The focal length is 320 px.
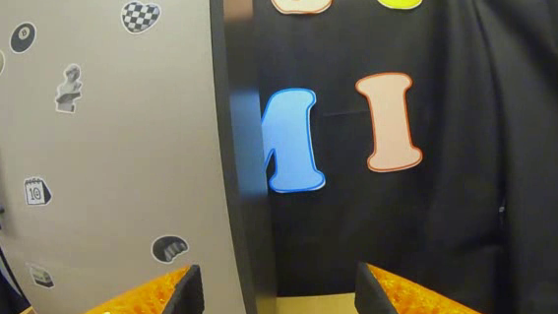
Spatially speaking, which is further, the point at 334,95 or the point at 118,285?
the point at 334,95

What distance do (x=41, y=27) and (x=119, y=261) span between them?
1.069 feet

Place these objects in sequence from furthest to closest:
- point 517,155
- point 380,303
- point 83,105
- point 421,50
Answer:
point 421,50 → point 517,155 → point 83,105 → point 380,303

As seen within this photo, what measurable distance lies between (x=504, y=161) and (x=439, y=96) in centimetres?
29.6

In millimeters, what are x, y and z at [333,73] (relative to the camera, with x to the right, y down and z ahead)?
(153, -266, 847)

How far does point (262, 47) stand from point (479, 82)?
64.7cm

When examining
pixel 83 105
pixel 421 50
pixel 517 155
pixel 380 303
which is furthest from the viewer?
pixel 421 50

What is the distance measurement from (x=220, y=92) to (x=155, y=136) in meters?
0.085

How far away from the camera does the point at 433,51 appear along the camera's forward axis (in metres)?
0.837

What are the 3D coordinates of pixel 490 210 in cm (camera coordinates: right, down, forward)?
(61.2, 18.3, 75.3)

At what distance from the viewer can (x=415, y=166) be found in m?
0.862

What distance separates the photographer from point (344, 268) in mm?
875

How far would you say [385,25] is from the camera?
2.782 ft

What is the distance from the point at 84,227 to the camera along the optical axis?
0.300m

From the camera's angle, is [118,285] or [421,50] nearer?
[118,285]

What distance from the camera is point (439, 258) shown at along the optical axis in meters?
0.859

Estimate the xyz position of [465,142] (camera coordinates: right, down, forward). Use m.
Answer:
(0.545, -0.042, 0.806)

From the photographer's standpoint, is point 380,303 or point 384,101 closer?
point 380,303

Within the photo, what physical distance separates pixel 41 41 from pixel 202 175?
0.264m

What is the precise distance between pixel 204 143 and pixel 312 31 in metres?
0.679

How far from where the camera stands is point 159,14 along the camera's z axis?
0.946 feet

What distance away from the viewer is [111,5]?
0.275m

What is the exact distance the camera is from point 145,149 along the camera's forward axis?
0.995ft
